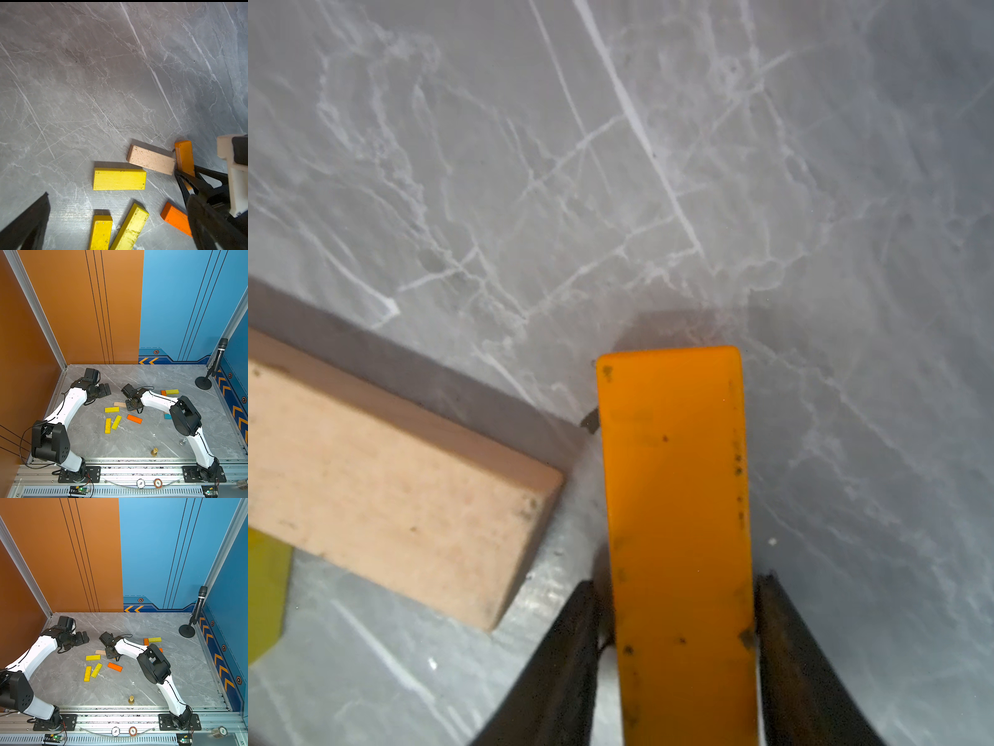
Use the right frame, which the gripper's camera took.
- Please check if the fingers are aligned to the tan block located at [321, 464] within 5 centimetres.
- No.
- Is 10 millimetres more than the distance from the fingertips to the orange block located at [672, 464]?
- No.
